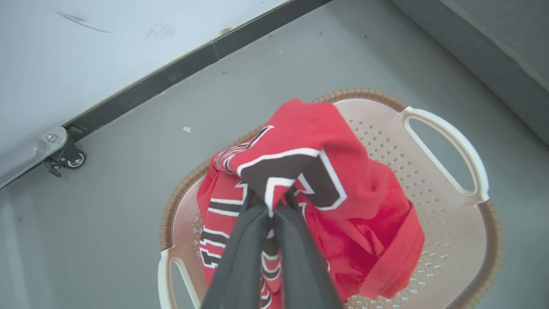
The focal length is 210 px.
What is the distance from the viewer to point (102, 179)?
37.3 centimetres

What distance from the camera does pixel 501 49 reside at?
0.257 metres

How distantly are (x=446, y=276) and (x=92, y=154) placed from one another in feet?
1.800

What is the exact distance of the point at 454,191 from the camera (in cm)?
18.4

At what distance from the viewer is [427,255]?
203 mm

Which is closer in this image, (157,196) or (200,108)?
(157,196)

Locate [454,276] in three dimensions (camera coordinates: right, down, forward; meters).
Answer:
(0.155, 0.108, 0.171)

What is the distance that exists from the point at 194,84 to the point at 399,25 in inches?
16.78

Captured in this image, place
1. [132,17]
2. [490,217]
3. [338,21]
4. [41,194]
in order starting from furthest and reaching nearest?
1. [338,21]
2. [41,194]
3. [132,17]
4. [490,217]

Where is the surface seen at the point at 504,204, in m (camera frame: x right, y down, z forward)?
(0.388, 0.091, 0.330)

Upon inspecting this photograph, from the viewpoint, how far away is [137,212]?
0.350 m

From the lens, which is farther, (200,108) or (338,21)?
(338,21)

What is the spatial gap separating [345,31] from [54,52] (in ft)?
1.748

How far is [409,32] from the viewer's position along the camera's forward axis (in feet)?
1.288

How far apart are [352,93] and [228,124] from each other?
9.64 inches

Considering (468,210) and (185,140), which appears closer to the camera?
(468,210)

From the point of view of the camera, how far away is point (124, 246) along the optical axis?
0.333 metres

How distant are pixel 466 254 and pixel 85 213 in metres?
0.522

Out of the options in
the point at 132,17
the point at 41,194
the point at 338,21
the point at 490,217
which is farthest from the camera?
the point at 338,21

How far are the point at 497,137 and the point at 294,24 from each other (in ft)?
1.531

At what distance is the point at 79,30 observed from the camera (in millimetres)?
290

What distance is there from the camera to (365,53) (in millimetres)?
444

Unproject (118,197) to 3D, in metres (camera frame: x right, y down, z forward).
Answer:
(-0.268, 0.083, 0.361)
